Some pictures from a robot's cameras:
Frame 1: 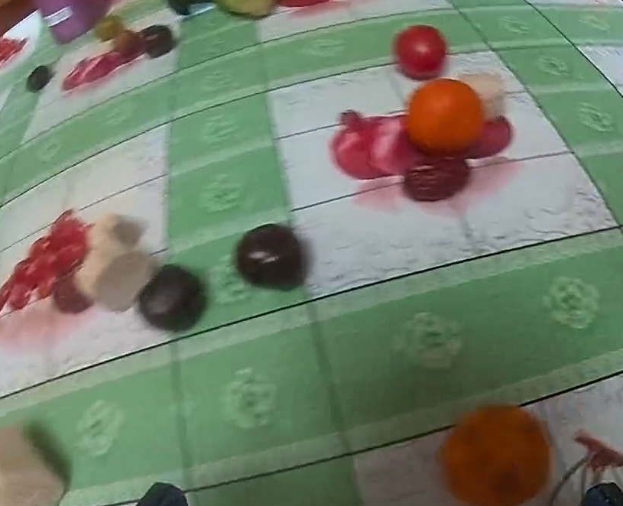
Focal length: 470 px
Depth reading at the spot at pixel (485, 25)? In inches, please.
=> 10.6in
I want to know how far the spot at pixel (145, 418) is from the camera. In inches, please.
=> 6.5in
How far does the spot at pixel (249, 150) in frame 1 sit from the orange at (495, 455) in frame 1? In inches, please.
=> 7.2in
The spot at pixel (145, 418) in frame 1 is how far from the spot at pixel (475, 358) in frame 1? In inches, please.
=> 4.9in
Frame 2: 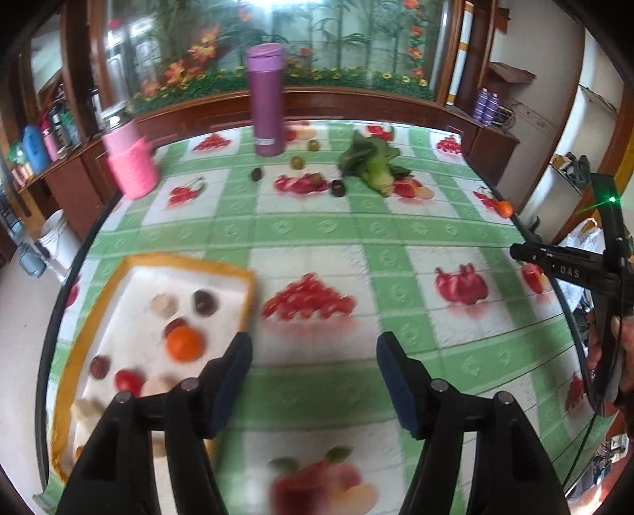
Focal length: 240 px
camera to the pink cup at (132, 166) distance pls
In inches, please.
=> 11.8in
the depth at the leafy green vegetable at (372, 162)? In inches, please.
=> 13.7in
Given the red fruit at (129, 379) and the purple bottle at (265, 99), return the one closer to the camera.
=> the red fruit
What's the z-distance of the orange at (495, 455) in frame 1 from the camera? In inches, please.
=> 4.2in
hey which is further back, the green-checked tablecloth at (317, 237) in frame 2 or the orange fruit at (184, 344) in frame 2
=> the green-checked tablecloth
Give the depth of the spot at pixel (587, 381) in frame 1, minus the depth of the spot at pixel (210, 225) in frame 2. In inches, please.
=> -6.7in
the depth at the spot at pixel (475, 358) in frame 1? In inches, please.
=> 6.0in
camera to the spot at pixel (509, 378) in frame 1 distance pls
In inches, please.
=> 5.7in
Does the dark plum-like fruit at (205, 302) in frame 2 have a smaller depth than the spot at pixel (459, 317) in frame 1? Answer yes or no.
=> no
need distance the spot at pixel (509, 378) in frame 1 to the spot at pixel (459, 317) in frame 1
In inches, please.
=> 1.1in
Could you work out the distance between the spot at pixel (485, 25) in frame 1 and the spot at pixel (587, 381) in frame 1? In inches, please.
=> 9.3in
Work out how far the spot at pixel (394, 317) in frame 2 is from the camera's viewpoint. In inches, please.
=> 9.4in
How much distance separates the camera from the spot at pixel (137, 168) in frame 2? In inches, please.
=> 12.2in
